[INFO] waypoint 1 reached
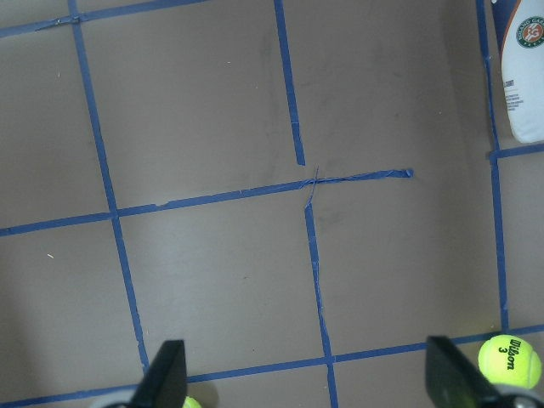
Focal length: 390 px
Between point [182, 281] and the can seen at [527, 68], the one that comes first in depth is the can seen at [527, 68].
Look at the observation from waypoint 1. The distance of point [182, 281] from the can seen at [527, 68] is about 473 mm.
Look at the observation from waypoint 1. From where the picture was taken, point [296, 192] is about 497 mm away.
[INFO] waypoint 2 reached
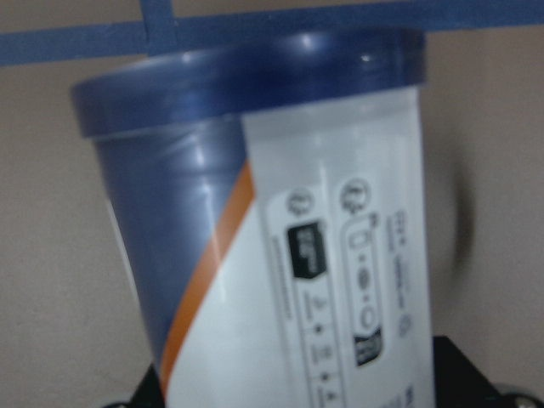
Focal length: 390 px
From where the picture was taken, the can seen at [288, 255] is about 71 mm away.
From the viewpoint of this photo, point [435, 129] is 136 mm away.
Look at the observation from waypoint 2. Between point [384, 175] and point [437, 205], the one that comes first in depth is point [384, 175].
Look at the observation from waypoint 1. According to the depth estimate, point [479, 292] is 517 mm from the camera.
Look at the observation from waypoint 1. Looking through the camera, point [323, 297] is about 517 mm away.
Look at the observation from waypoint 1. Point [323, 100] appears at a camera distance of 481 mm.
